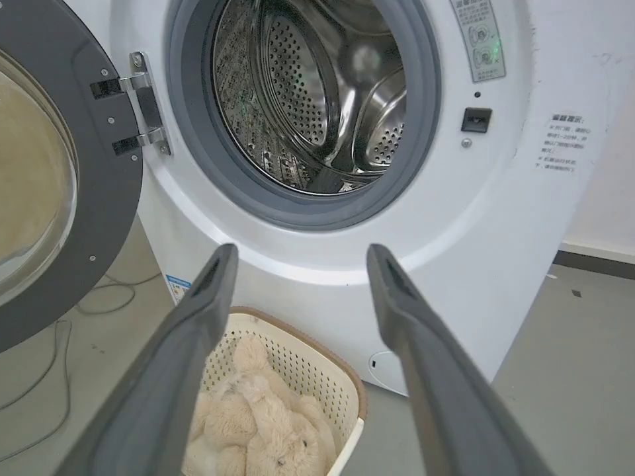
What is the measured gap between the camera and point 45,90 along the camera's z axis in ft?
1.075

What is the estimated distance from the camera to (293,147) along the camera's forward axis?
753 mm

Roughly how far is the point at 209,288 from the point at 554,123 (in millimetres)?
304

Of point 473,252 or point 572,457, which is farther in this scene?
point 572,457

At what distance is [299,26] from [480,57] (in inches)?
20.01

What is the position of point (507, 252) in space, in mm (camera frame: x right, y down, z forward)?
(196, 15, 344)

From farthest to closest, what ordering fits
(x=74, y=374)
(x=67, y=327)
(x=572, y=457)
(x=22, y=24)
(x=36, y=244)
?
(x=67, y=327) → (x=74, y=374) → (x=572, y=457) → (x=36, y=244) → (x=22, y=24)

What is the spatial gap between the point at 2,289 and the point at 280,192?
378 millimetres

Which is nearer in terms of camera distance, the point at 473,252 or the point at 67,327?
the point at 473,252

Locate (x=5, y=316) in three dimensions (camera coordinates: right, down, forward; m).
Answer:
(-0.381, 0.096, 0.359)

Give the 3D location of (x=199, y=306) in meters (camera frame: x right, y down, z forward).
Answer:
(-0.030, 0.018, 0.082)

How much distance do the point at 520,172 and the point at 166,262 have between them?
589 millimetres

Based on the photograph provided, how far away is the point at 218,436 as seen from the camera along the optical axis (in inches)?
17.76

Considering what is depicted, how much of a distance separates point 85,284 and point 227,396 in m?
0.260

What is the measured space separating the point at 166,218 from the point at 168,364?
0.535 m

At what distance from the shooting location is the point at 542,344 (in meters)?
0.669

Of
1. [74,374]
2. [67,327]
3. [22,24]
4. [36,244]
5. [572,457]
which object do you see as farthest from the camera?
[67,327]

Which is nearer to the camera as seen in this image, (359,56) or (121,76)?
(121,76)

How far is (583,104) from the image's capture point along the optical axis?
9.95 inches

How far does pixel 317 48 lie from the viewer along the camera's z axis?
2.202ft

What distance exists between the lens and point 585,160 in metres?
0.273

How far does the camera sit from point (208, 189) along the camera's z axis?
49.4 cm

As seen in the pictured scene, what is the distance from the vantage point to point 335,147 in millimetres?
786
